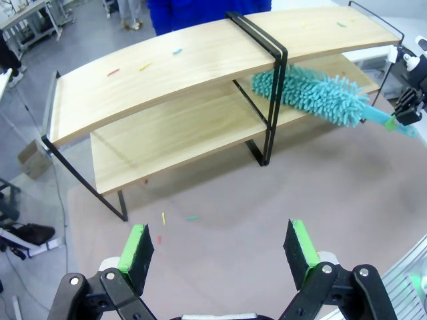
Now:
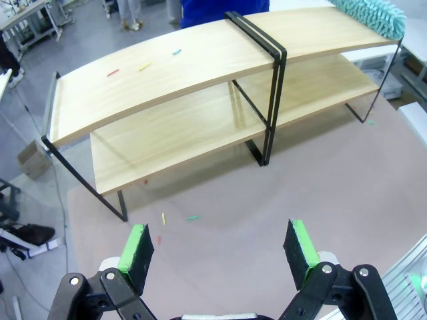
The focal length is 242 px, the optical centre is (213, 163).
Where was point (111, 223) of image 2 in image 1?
[111, 222]
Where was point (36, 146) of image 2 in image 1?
[36, 145]
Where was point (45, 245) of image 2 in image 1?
[45, 244]
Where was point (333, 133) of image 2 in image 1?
[334, 133]
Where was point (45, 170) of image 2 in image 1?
[45, 169]
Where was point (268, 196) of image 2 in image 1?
[268, 196]
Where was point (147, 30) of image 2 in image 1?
[147, 29]
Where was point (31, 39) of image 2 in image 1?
[31, 38]
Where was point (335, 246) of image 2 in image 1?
[336, 246]
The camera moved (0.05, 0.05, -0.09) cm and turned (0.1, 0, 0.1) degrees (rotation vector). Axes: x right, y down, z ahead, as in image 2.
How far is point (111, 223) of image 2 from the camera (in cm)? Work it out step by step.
Match in image 1: (111, 222)
Lens distortion: too large to triangulate
Estimated depth ≈ 61.2 cm
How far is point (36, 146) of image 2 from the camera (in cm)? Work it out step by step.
Match in image 1: (36, 145)
Lens distortion: too large to triangulate
Estimated depth ≈ 156.3 cm
